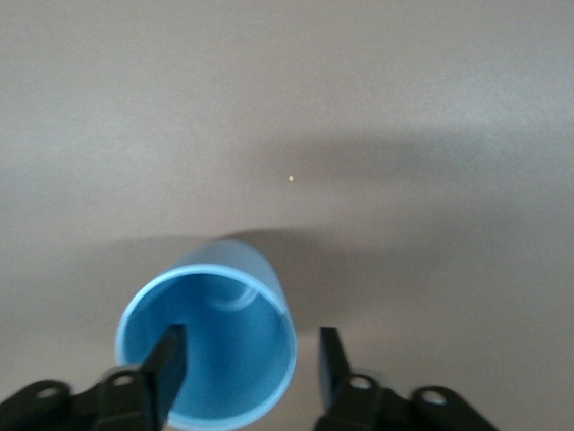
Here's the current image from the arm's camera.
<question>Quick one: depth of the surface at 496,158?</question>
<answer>27.3 centimeters</answer>
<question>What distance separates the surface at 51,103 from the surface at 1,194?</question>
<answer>7.0 centimeters</answer>
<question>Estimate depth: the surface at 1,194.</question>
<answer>25.6 centimeters</answer>
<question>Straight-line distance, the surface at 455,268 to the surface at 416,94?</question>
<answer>12.5 centimeters</answer>
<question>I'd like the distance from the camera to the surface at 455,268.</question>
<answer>28.4 centimeters</answer>
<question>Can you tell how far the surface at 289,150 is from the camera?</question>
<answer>26.3 centimeters</answer>
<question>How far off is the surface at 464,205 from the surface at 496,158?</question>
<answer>3.8 centimeters</answer>
